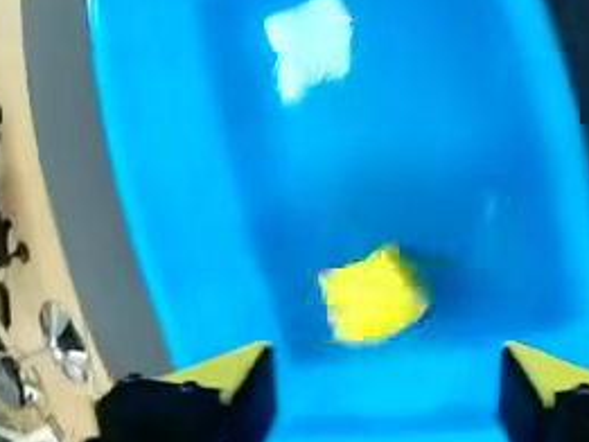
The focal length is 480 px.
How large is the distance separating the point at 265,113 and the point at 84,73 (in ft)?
0.53

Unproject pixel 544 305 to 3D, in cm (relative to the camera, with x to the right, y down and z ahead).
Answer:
(10.8, 4.0, 18.7)

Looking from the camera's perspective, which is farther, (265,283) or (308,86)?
(265,283)

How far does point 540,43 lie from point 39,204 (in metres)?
1.98

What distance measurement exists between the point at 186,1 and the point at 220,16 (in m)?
0.02

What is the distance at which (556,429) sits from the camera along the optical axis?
0.07 meters

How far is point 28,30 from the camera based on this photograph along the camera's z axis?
1.103 ft

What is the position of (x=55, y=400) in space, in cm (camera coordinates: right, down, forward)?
(-128.8, 95.1, 215.5)

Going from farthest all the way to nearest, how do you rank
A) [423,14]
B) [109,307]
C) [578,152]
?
[109,307], [423,14], [578,152]

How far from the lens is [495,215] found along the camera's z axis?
18.9 centimetres

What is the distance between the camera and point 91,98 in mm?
302

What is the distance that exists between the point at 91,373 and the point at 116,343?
1.78 metres

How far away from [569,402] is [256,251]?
18.7 cm

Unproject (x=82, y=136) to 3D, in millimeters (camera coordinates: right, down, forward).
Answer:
(-154, -55, 313)

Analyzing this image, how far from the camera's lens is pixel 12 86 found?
1.72 metres

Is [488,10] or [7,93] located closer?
[488,10]

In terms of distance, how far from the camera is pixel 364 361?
0.762 ft

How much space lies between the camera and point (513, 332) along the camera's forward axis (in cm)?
19.7

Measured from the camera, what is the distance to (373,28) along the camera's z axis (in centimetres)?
19.7

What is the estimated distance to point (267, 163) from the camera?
0.24 meters

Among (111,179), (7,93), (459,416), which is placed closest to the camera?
(459,416)

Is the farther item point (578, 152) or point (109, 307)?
point (109, 307)
